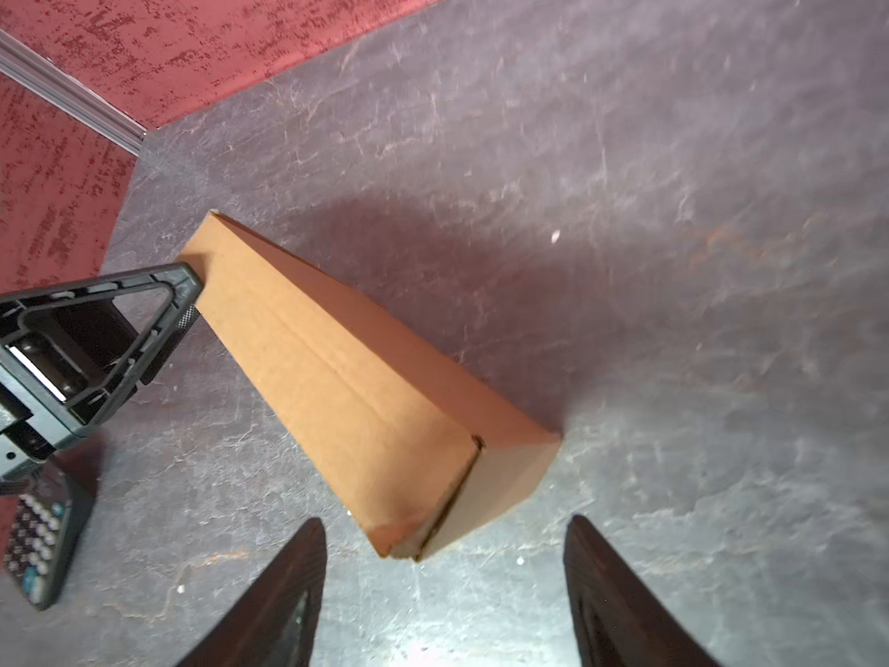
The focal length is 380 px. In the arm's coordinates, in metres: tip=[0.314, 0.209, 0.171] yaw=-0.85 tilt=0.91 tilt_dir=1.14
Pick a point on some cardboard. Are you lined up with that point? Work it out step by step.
Cardboard: at (422, 448)
Going straight down, the gripper lands at: (555, 494)
Gap right in the image: about -0.013 m
Gap up in the image: about 0.021 m
Image right, in the arm's axes = (cos(yaw), sin(yaw)) = (cos(-0.85), sin(-0.85)) = (0.660, -0.751)
Image up, in the arm's axes = (-sin(yaw), cos(yaw)) = (0.751, 0.660)
Move = gap right * image right + gap up * image up = -0.013 * (0.660, -0.751) + 0.021 * (0.751, 0.660) = (0.007, 0.024) m
Target = tip + move = (0.314, 0.209) + (0.007, 0.024) = (0.321, 0.233) m
Distance to move = sqrt(0.007^2 + 0.024^2) = 0.025 m
Lined up (within 0.02 m)? 0.025 >= 0.02, so no
